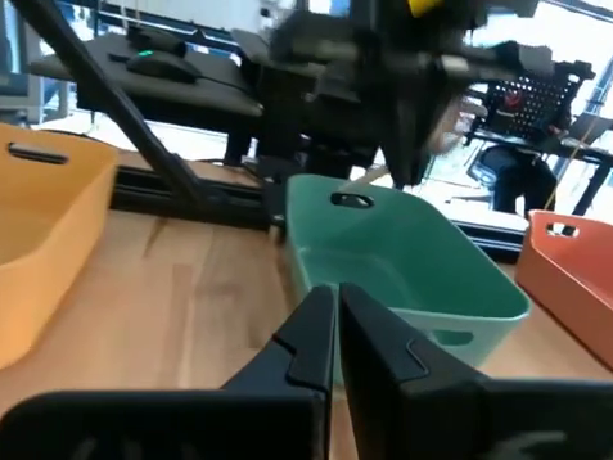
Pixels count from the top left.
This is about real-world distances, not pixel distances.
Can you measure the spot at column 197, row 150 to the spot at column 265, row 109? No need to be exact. 15 cm
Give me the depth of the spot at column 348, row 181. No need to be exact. 41 cm
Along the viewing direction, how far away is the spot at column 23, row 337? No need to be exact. 22 cm
